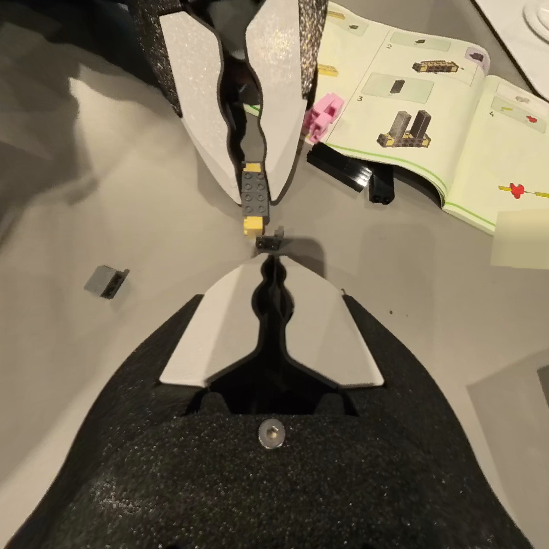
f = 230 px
the open instruction booklet at (416, 119) depth value (cm) = 18.4
the assembly at (255, 196) to the spot at (288, 339) straight line (cm) = 10.2
depth order the spot at (90, 93) vs the assembly at (255, 196) - farther = spot at (90, 93)
measured distance the spot at (442, 294) to the open instruction booklet at (416, 119) (cm) = 14.1
farther from lens, the spot at (323, 426) or the spot at (192, 167) = spot at (192, 167)
closest to lens, the spot at (288, 339) or the spot at (11, 182) = spot at (288, 339)
camera-to-spot at (312, 196) distance (cm) = 17.1
